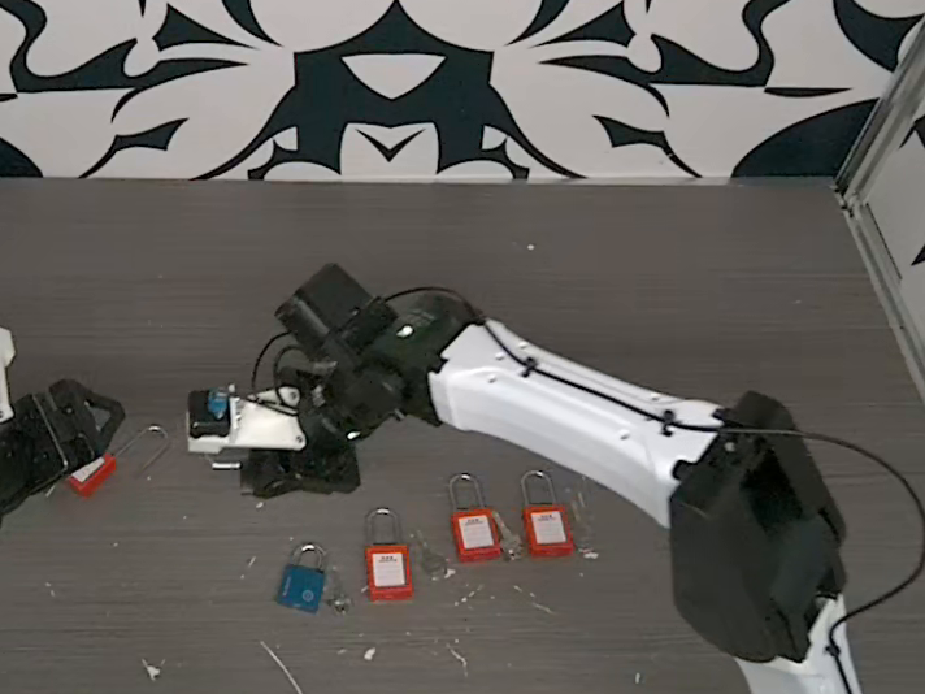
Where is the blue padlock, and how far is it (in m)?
(302, 586), 0.898 m
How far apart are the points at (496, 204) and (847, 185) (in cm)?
45.2
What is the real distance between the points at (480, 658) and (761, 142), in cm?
75.6
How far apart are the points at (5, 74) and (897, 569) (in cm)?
103.0
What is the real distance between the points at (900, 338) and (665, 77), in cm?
40.9
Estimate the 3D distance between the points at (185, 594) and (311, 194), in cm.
57.0
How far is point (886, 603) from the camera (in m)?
0.543
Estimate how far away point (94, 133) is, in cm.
122.5
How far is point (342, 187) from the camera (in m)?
1.270
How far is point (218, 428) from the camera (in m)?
0.751
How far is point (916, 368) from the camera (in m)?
1.123
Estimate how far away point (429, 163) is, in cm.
127.0
